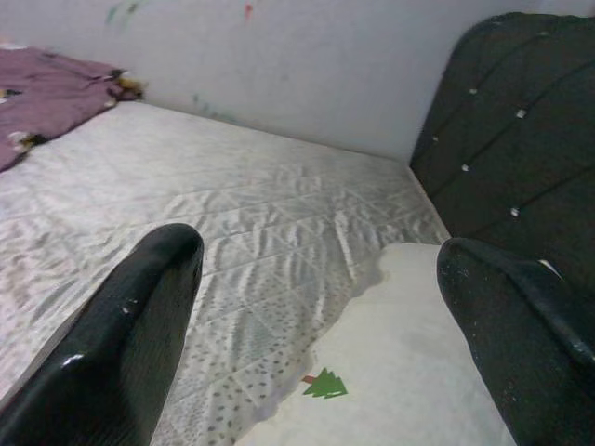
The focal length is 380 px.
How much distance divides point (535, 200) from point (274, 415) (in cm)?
63.2

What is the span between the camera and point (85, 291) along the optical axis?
579 millimetres

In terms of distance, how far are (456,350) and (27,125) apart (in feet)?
3.577

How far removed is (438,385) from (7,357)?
50.8 cm

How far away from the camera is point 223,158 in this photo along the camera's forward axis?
1.108 meters

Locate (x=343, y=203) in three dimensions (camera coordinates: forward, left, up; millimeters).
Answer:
(1037, -113, 56)

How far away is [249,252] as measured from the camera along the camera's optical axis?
2.495 ft

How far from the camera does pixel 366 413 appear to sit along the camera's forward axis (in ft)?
1.175

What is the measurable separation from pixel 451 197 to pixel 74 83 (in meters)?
1.233

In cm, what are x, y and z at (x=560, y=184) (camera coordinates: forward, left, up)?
(67.6, -46.1, 7.0)

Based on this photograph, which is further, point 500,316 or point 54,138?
point 54,138

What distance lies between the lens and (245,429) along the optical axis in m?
0.461

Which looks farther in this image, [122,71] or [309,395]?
[122,71]

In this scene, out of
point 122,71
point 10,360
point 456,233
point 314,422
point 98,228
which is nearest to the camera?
point 314,422

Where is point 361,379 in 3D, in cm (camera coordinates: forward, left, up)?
(39.1, -6.1, -16.2)

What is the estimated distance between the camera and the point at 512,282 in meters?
0.072

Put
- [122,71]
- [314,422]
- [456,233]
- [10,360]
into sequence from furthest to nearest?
[122,71], [456,233], [10,360], [314,422]

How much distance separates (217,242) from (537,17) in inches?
37.14

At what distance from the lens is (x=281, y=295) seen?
675 millimetres

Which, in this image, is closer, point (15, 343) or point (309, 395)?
point (309, 395)

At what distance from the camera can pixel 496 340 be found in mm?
78

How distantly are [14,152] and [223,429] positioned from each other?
79.8cm

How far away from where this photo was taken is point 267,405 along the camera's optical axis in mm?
494
